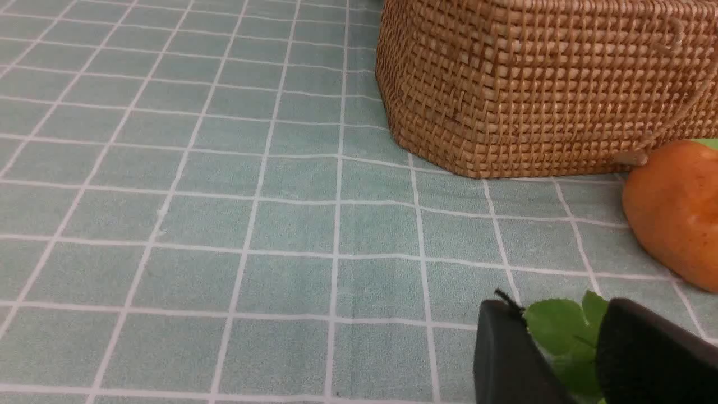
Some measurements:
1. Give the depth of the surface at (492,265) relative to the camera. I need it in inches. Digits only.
11.1
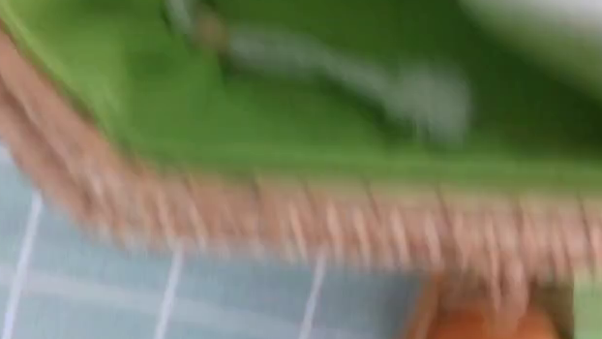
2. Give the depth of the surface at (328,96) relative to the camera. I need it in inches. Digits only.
11.1
